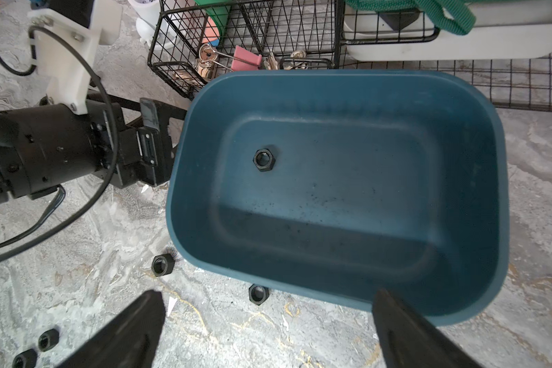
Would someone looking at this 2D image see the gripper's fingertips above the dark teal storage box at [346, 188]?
Nope.

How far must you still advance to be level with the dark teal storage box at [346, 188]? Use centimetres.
About 14.0 cm.

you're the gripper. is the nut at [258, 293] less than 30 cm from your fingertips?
yep

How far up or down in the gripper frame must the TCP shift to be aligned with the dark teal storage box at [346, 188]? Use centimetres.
Go 3.2 cm down.

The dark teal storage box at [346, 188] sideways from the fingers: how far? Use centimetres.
7.5 cm to the right, roughly.

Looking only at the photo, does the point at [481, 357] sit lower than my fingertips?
Yep.

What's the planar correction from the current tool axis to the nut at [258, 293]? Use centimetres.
It's 1.4 cm to the left and 11.9 cm down.

